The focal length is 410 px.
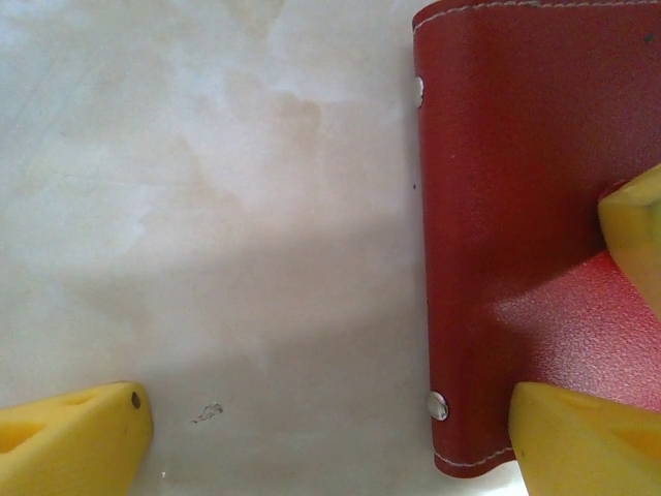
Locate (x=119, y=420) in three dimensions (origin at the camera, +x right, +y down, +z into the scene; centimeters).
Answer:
(-4.3, 3.5, 8.4)

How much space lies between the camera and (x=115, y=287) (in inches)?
3.59

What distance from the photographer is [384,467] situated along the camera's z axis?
0.100m

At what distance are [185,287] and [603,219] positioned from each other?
92 mm

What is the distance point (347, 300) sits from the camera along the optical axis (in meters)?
0.098

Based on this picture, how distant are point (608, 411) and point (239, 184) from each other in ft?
0.286

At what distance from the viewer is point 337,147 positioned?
0.318 ft

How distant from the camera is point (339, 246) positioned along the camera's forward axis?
9.7cm

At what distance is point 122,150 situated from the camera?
0.298ft

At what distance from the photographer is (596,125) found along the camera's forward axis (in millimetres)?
87

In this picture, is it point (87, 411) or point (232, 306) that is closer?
point (87, 411)

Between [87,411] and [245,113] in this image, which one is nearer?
[87,411]

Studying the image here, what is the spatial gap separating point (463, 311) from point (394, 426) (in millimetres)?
35

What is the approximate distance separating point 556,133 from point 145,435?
115 mm

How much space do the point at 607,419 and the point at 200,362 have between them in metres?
0.082

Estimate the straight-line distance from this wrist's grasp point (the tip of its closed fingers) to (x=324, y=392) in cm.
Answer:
0.4

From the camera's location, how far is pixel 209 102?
0.093 m

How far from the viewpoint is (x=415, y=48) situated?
9.1 cm

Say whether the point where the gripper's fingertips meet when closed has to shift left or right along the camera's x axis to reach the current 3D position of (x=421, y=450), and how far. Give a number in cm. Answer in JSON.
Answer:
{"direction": "right", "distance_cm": 2.4}

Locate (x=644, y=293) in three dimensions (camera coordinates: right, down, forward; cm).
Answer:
(6.0, 0.8, 7.5)

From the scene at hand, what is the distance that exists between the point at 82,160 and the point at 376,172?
0.220 feet

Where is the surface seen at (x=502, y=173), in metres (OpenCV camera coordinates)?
(0.038, -0.017, 0.086)

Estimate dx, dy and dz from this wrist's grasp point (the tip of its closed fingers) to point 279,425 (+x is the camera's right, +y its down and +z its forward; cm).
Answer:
(-1.1, 0.7, 0.3)

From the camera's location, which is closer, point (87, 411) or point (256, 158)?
point (87, 411)
